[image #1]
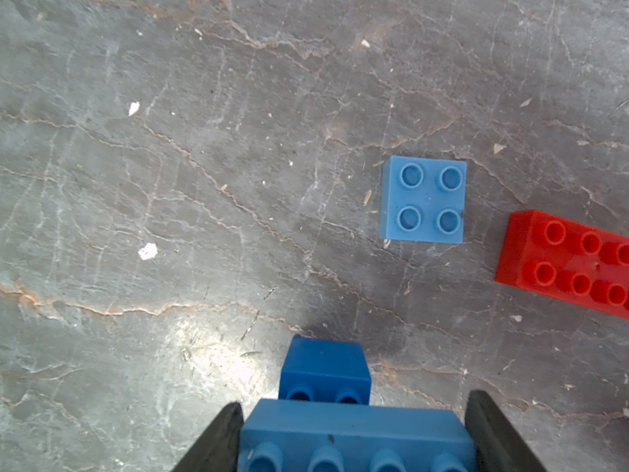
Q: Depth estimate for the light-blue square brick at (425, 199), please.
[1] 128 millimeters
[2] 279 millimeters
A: 1
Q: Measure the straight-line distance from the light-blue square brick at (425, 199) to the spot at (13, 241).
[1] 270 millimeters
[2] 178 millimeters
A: 2
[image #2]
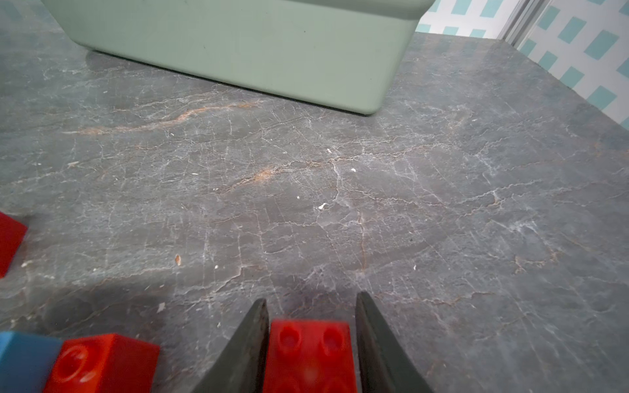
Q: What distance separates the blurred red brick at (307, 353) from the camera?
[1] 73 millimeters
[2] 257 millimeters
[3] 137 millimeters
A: 1
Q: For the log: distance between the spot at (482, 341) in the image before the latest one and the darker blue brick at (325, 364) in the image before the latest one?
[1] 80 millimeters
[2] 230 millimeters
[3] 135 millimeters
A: 1
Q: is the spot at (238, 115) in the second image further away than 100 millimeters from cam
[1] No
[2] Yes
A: 2
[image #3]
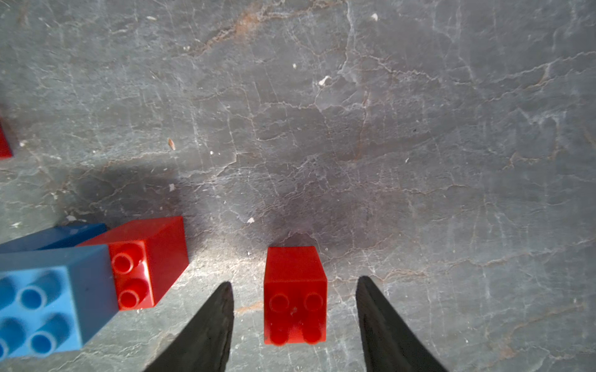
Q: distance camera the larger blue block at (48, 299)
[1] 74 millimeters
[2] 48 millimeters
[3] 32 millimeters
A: 1
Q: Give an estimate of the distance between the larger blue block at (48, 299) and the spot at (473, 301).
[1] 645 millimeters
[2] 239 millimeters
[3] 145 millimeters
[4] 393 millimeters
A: 2
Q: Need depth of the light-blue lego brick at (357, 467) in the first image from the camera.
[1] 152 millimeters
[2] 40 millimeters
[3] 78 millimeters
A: 3
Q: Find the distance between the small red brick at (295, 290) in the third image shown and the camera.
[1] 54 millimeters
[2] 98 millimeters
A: 2
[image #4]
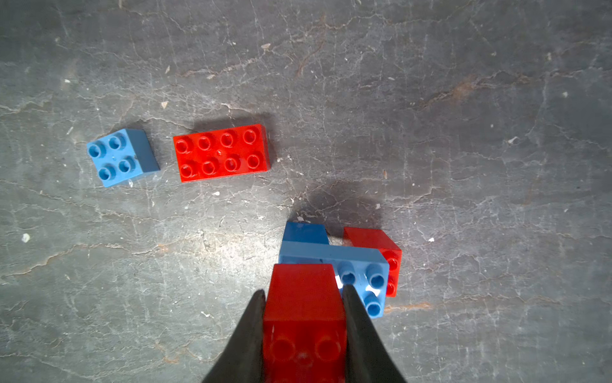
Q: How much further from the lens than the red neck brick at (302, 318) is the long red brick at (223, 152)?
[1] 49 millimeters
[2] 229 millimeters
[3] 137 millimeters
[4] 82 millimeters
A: 4
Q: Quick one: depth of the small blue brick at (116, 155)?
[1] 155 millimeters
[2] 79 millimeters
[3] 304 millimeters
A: 1
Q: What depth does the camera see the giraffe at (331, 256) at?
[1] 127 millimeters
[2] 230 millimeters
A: 1
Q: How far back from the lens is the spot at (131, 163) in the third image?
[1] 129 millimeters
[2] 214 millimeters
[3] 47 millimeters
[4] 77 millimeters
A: 1
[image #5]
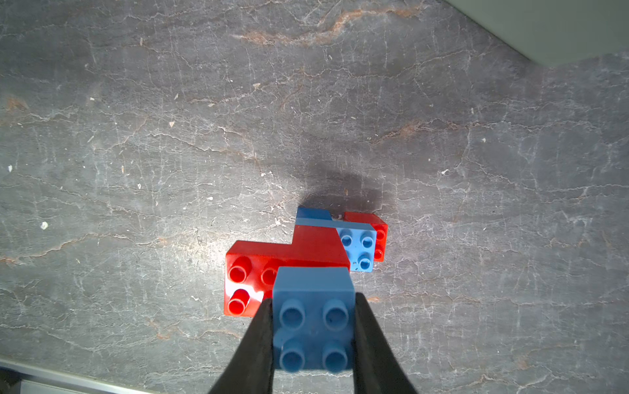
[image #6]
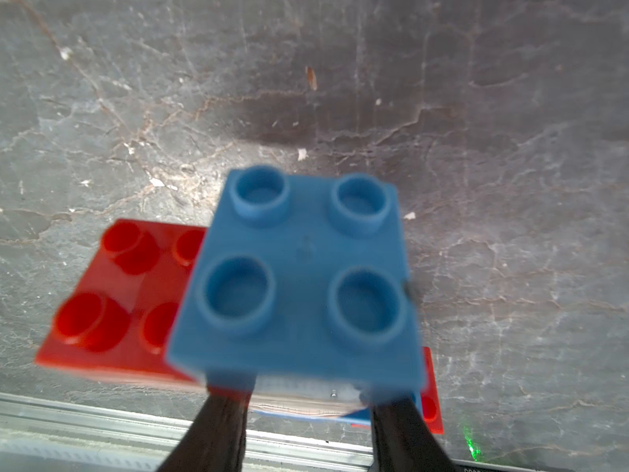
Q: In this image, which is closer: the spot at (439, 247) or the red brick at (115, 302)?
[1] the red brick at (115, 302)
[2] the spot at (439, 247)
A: 1
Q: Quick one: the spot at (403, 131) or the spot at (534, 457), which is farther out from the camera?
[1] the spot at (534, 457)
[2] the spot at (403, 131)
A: 1
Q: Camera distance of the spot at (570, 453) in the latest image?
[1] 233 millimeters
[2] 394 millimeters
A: 1
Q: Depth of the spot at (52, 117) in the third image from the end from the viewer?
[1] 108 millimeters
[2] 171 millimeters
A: 2
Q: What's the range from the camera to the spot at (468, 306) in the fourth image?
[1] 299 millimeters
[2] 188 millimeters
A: 2
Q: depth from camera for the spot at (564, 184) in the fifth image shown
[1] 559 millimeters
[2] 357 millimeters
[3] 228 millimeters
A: 3
